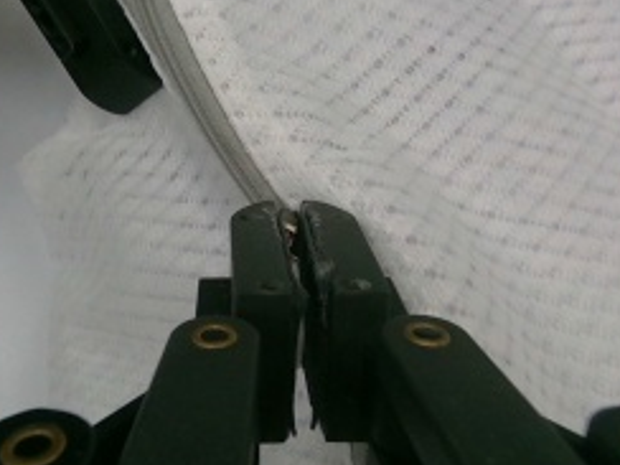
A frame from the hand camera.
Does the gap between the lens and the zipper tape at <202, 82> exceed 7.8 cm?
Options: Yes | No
Yes
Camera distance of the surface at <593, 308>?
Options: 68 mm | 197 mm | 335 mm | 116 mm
116 mm
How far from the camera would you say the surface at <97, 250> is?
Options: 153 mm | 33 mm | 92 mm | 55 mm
153 mm
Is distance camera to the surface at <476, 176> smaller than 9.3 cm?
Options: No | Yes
No
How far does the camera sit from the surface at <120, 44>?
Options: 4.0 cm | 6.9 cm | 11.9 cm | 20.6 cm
11.9 cm
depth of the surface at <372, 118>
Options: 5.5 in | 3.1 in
5.5 in
